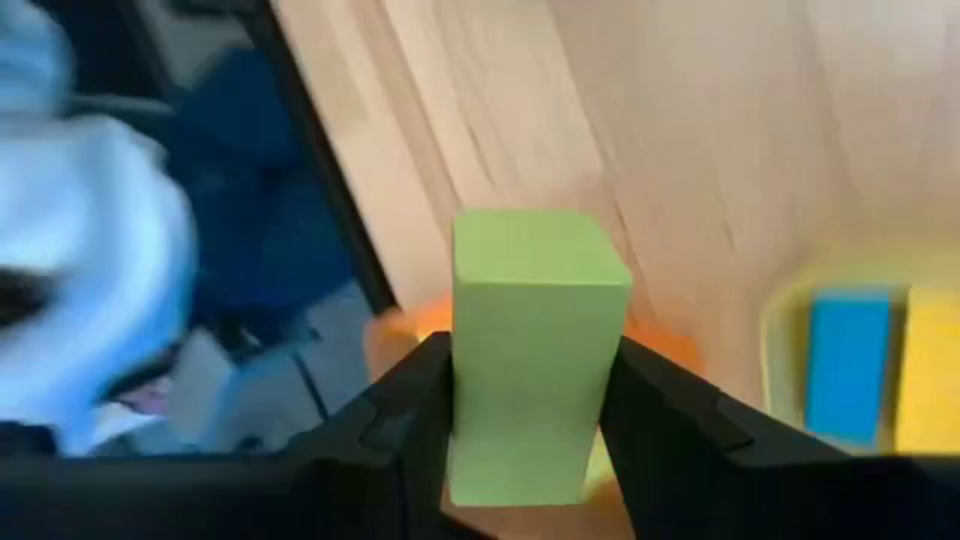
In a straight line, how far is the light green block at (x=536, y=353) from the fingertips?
2.4 centimeters.
